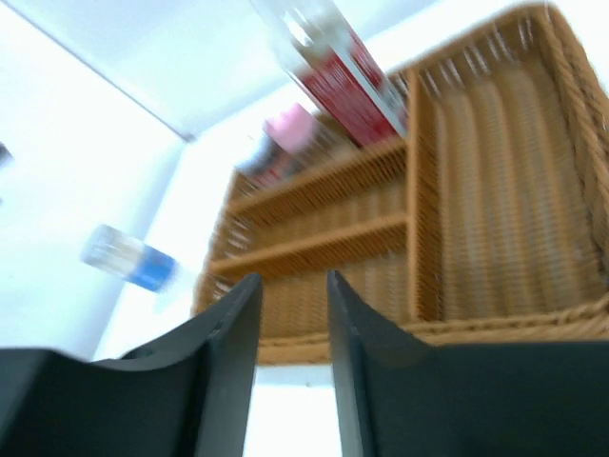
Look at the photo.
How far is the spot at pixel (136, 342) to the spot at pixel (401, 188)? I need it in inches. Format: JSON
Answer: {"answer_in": 19.4}
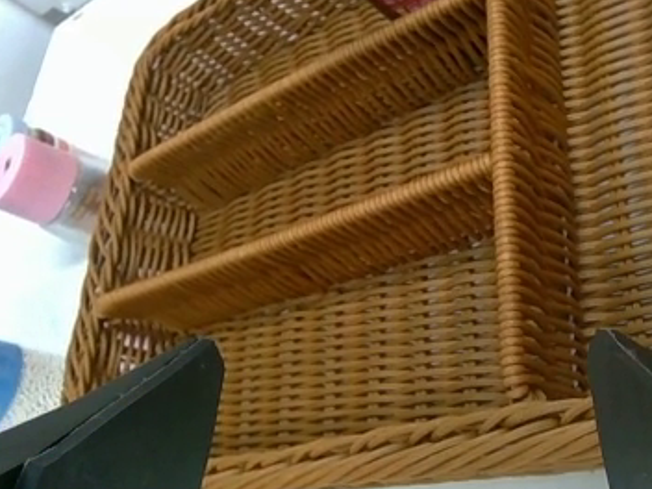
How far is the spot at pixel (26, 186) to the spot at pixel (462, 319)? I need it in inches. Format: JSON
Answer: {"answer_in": 10.8}
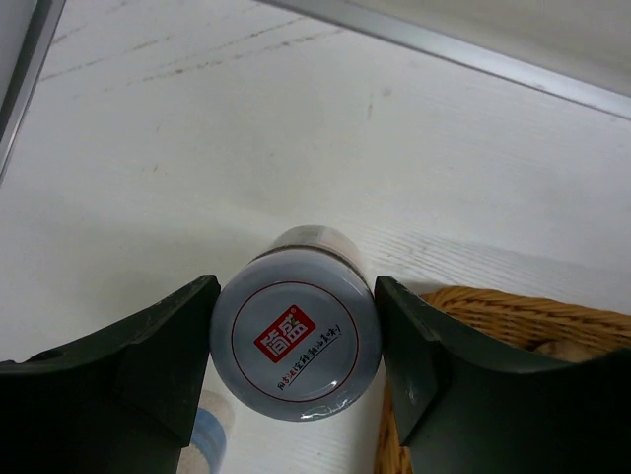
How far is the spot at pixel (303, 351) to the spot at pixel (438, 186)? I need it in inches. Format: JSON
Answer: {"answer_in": 10.4}
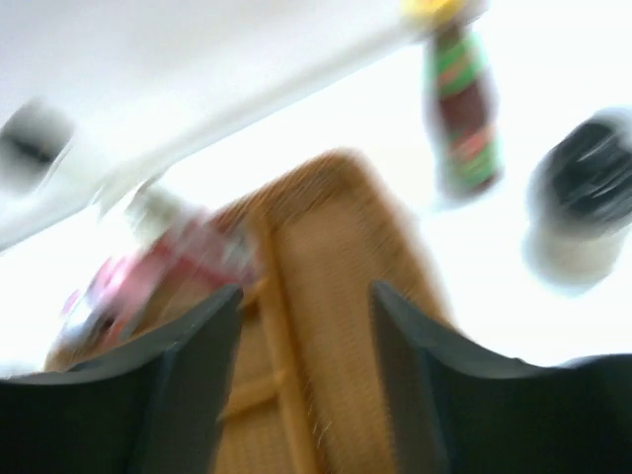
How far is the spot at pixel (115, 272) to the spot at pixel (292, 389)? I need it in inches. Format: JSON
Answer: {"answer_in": 7.4}
